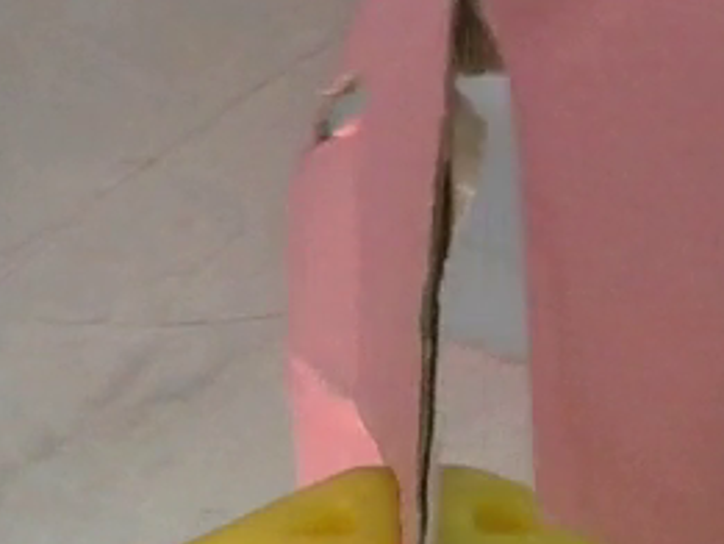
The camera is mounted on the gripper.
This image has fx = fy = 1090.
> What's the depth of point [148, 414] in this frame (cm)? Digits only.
27.0
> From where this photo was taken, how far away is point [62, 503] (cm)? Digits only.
26.7
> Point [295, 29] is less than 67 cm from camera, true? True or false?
true
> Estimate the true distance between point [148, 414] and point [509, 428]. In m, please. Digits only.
0.088
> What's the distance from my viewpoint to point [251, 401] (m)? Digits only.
0.273
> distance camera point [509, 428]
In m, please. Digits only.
0.279
